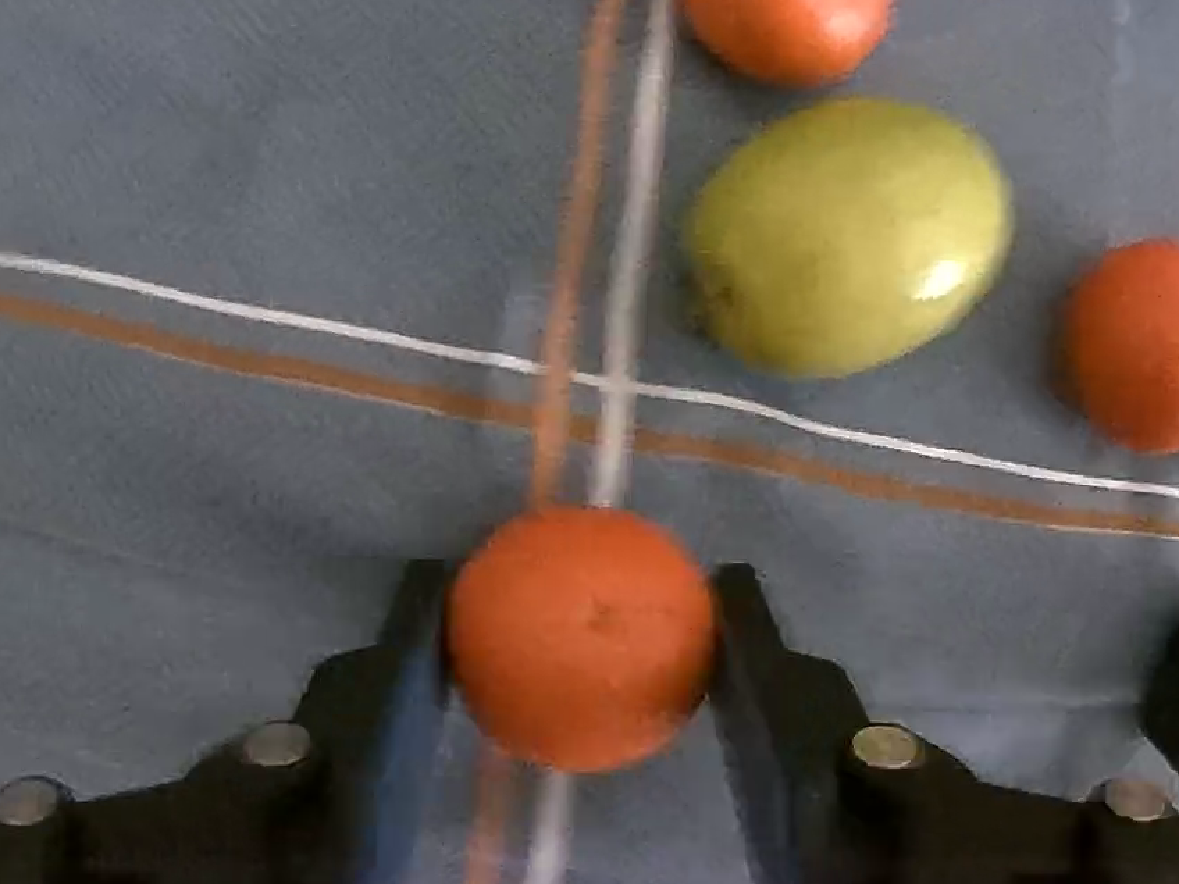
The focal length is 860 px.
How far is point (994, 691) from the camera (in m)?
0.135
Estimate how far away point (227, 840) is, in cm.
6.3
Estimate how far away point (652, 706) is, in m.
0.101
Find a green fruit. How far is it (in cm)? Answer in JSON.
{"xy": [851, 230], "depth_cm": 10.8}
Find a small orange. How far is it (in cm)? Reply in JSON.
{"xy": [581, 619], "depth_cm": 10.1}
